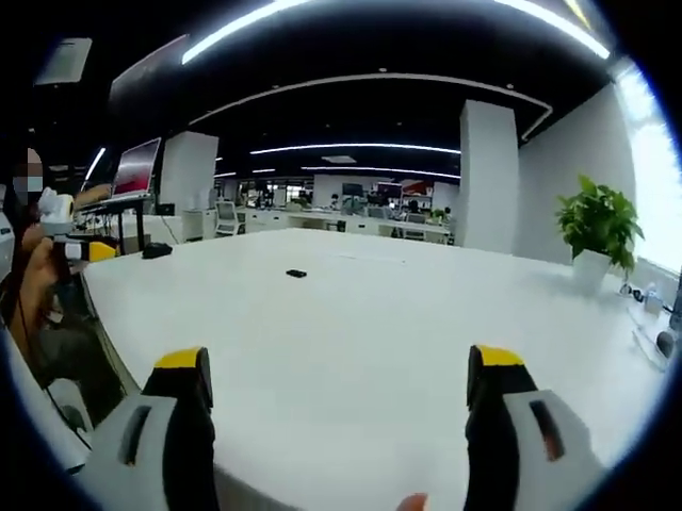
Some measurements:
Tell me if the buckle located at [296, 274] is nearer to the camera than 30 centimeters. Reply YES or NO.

NO

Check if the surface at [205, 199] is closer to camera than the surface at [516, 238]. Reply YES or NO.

NO

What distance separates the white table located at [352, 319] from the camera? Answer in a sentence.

The camera is 30.2 centimeters from the white table located at [352, 319].

